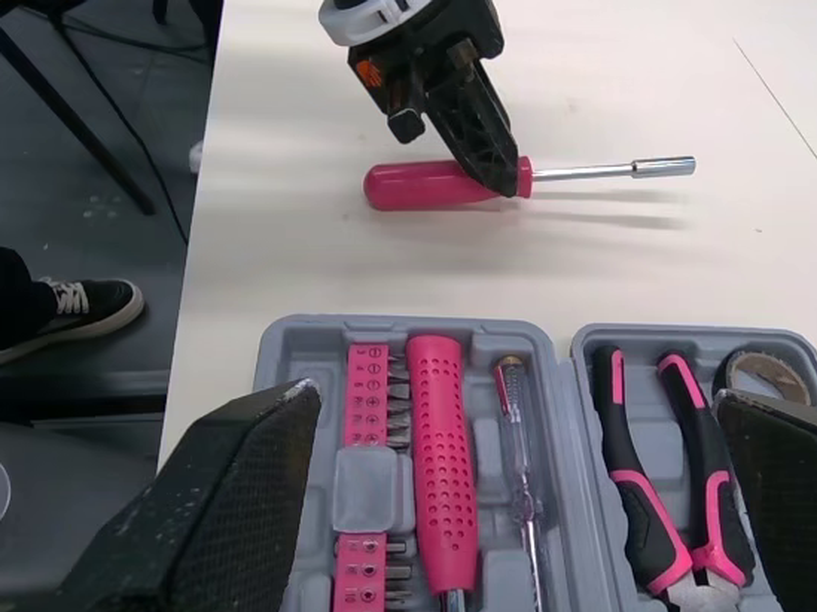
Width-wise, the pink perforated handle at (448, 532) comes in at 2 centimeters.
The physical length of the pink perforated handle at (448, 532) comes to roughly 10 centimeters.
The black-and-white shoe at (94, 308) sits 98 centimeters from the camera.
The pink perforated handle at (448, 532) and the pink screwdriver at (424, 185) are 18 centimeters apart.
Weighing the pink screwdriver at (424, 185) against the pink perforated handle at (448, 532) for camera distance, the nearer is the pink perforated handle.
